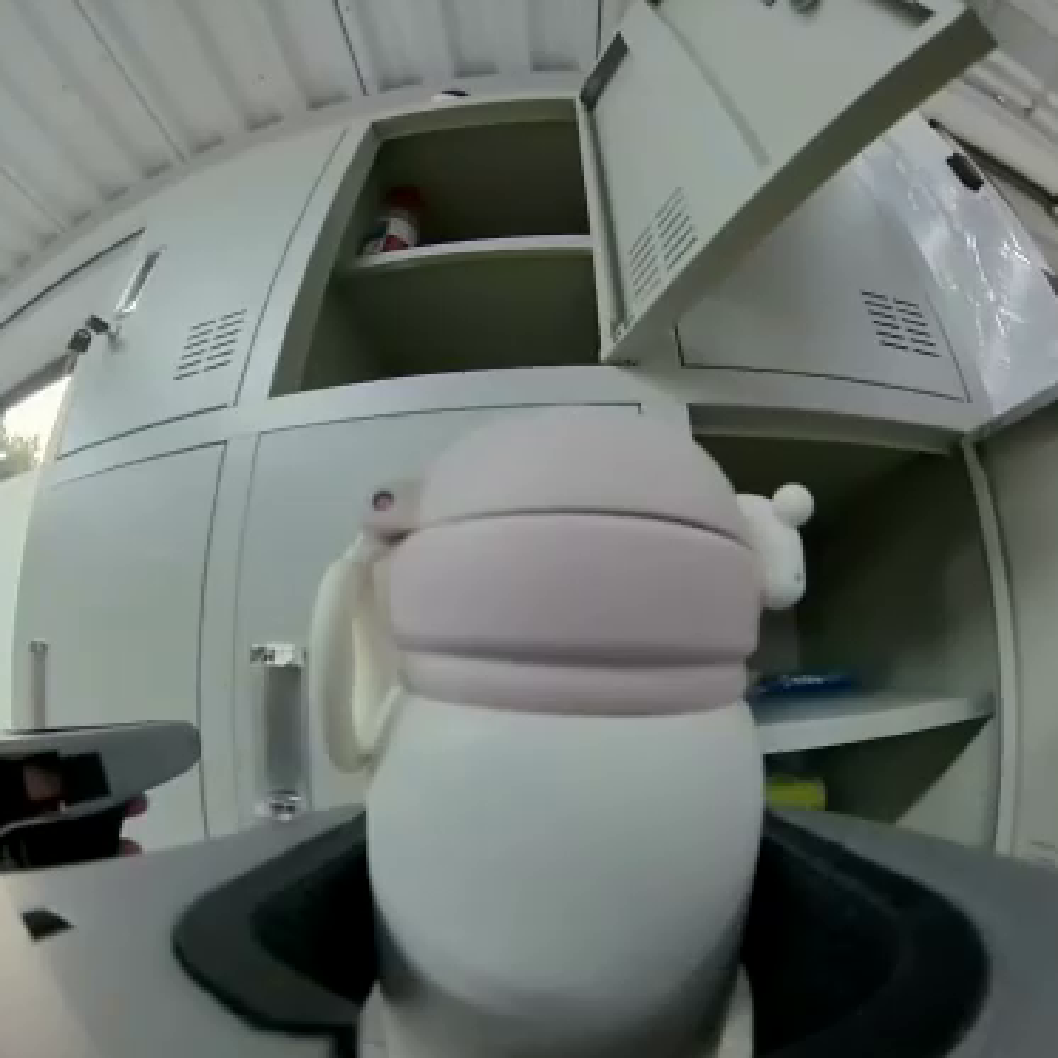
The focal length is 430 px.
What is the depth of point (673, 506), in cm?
7.0
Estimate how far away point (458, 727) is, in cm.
7.0
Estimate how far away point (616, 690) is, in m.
0.067
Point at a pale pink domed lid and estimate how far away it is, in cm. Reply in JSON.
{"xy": [571, 563], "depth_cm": 6.6}
